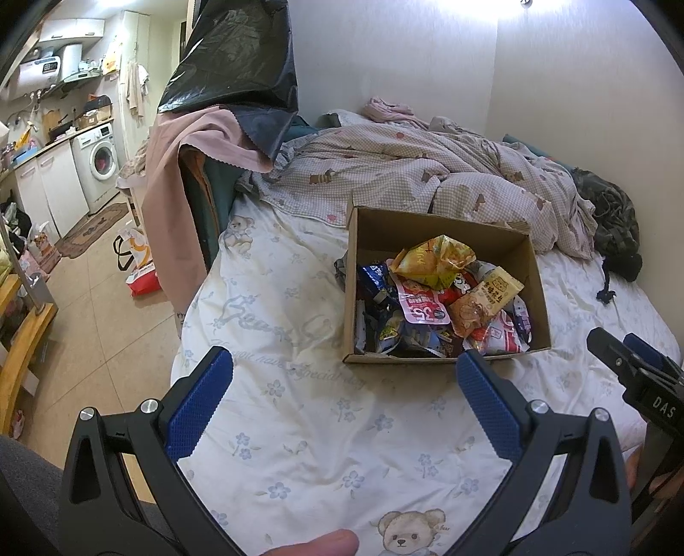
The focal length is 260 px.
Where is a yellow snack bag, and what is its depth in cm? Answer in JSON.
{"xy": [433, 263], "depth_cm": 30.1}
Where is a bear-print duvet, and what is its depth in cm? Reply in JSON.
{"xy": [312, 445], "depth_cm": 24.3}
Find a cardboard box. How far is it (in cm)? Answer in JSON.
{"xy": [378, 234], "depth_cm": 37.6}
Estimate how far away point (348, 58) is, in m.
1.225
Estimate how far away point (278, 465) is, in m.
0.219
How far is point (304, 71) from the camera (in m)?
1.257
